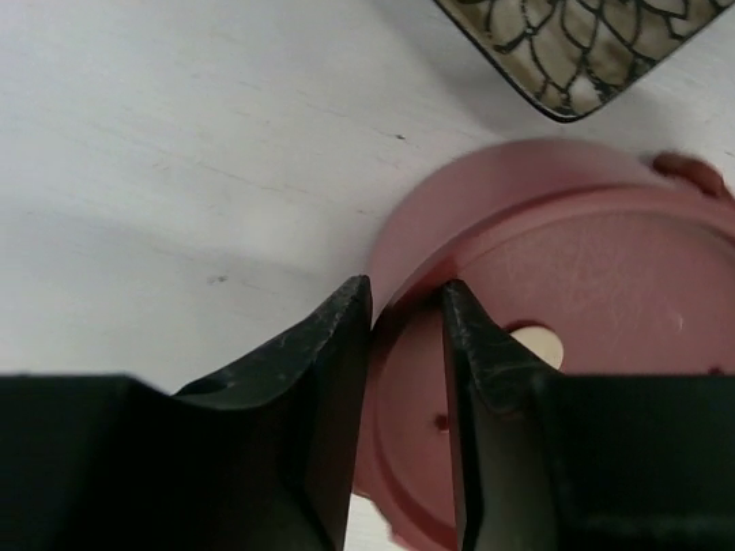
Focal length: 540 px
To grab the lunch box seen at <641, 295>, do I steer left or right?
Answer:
Right, judging by the image.
